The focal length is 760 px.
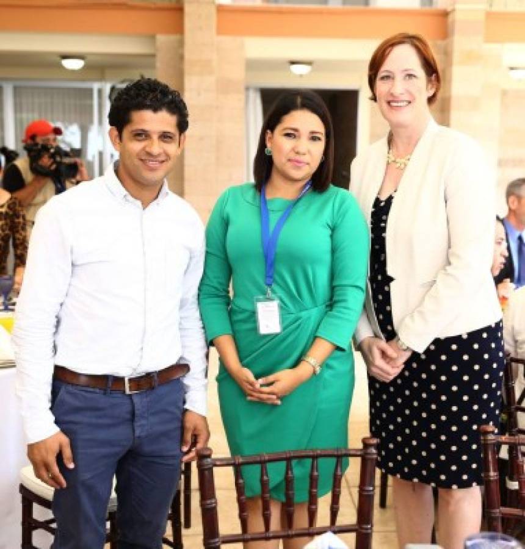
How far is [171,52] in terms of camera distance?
8.62m

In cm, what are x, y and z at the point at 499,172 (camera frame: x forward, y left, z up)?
(1056, -332, 143)

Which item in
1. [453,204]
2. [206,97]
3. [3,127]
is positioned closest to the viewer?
[453,204]

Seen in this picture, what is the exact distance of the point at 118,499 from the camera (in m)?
2.04

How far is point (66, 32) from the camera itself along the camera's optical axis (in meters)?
8.56

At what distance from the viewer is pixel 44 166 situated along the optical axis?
527cm

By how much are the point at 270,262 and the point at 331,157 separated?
354 millimetres

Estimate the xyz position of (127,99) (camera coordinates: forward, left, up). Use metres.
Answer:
(1.80, 0.32, 0.42)

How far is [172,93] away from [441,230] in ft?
2.82

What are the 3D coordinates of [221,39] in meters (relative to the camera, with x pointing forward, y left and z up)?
(8.63, 0.47, 2.69)

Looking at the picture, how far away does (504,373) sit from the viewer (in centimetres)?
284

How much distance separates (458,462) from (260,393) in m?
0.66

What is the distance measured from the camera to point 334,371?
217 centimetres

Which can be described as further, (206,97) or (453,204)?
(206,97)

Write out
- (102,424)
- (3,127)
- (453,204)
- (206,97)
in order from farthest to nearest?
(3,127), (206,97), (453,204), (102,424)

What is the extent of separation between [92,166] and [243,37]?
3782 millimetres

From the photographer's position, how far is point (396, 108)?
2.20 meters

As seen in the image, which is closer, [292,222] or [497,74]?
[292,222]

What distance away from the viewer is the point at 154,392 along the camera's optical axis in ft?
6.19

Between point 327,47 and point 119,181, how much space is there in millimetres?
7481

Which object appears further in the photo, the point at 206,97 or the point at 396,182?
the point at 206,97

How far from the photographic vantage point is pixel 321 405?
85.0 inches

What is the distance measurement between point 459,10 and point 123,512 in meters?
7.96
